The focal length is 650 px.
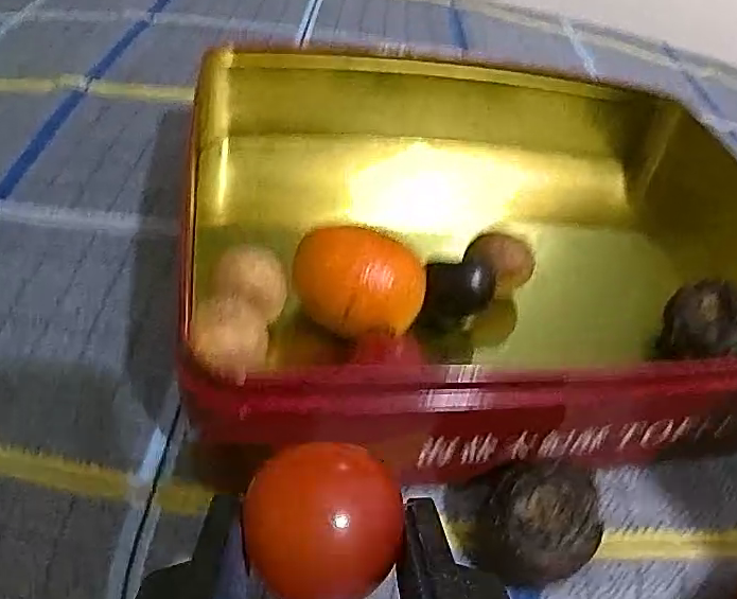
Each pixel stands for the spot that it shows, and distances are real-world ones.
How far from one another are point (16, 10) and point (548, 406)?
17.94 inches

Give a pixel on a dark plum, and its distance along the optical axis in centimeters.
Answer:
(460, 288), 21.3 centimeters

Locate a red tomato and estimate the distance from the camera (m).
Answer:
(322, 524), 0.100 m

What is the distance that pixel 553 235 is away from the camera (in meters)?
0.277

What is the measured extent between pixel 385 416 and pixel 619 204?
0.213m

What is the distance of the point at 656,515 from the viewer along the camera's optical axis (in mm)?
183

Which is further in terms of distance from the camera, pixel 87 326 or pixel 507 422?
pixel 87 326

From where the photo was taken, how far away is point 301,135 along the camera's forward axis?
0.291 meters

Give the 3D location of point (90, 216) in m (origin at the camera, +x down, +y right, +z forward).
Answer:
(-0.034, -0.109, 0.241)

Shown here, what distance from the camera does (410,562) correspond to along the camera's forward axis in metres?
0.100

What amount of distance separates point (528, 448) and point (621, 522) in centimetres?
4.4

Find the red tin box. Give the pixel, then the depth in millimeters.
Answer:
[530,417], 159 millimeters

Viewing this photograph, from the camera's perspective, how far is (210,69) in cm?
25.0

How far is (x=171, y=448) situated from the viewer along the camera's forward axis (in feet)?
0.576

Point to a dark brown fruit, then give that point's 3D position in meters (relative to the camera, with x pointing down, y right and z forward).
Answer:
(709,320), at (0.006, 0.128, 0.220)

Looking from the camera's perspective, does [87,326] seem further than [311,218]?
No

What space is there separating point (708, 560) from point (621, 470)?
4.2 centimetres

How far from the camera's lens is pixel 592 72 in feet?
1.426

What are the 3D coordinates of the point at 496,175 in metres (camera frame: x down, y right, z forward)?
(-0.059, 0.061, 0.301)

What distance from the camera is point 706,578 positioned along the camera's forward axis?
6.62 inches

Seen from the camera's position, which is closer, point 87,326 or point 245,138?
point 87,326
